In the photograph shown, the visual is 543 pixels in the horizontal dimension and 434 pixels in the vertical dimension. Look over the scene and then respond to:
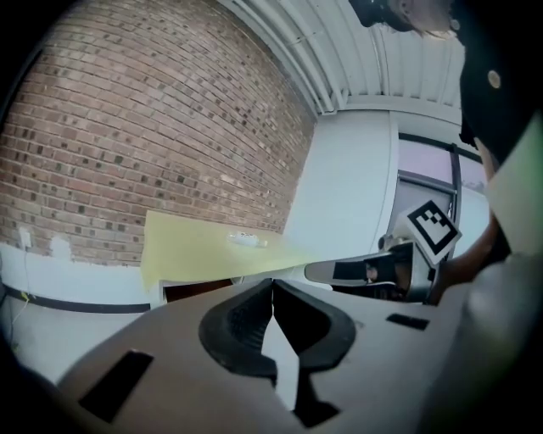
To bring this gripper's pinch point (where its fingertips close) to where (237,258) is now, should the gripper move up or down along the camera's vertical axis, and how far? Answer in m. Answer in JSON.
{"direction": "down", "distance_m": 0.103}

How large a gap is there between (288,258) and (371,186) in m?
1.255

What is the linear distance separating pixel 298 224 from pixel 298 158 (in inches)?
33.43

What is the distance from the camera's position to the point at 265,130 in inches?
41.69

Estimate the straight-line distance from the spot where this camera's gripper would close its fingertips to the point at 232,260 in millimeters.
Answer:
366

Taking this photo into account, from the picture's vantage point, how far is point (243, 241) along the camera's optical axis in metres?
0.631

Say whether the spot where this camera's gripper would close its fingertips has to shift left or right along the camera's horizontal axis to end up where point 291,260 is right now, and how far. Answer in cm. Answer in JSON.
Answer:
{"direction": "right", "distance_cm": 10.5}

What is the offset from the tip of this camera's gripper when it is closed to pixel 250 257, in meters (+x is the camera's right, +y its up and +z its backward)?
(-0.091, -0.114, -0.409)

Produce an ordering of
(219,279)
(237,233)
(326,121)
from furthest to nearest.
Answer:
(326,121)
(237,233)
(219,279)

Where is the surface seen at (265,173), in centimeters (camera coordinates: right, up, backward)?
(-5.3, 43.0, -121.1)

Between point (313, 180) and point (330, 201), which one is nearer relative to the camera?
point (330, 201)

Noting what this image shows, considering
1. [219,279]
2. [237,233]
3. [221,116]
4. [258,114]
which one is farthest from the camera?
[258,114]

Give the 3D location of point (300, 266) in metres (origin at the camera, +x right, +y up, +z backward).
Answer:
(0.279, -0.457, -1.129)

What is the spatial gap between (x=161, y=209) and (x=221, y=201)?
16.85 inches

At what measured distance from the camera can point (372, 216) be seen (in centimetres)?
113.4

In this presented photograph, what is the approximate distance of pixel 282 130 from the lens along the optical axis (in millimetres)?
1227

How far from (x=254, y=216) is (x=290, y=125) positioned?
1.134 meters

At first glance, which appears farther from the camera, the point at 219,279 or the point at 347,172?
the point at 347,172

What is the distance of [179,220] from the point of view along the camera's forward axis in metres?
0.652

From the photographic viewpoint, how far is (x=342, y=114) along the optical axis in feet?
4.809

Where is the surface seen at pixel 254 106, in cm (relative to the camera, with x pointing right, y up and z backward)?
(-13.4, 95.8, -90.0)

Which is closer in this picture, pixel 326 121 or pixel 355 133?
pixel 355 133

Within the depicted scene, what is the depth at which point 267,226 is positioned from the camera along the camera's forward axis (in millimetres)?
1456

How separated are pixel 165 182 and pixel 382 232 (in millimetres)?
1843

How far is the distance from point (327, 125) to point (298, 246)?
5.880 feet

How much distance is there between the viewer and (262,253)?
2.052 feet

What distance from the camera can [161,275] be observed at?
216 mm
